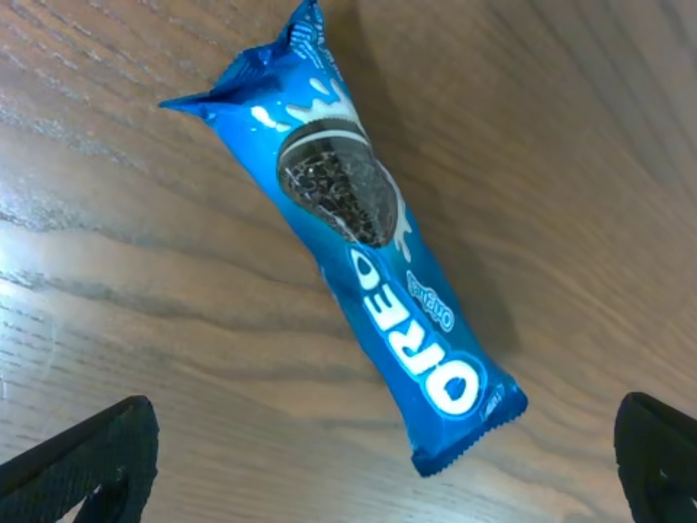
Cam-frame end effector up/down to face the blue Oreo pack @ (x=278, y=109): Up
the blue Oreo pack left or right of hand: Left
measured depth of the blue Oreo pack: 13.8 cm
